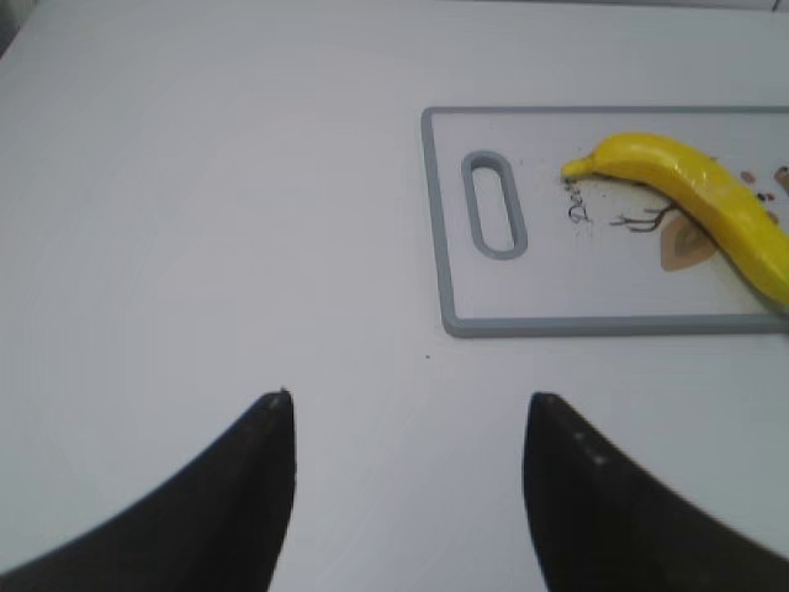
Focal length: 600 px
<question>What lateral offset do the fingertips have to make up to be aligned with the cutting board at (540,255)? Use a full sentence.</question>
<answer>The off-center distance of the cutting board at (540,255) from the gripper centerline is 9.8 cm right.</answer>
<question>What's the left-right separation from the fingertips to the banana at (658,160)? Use a full sentence.</question>
<answer>The side offset from the fingertips to the banana at (658,160) works out to 19.0 cm right.</answer>
<question>What is the forward (approach-axis) distance from the jaw tips to the banana at (658,160)? Use a full sentence.</question>
<answer>To be level with the banana at (658,160), the gripper must still advance 35.6 cm.</answer>
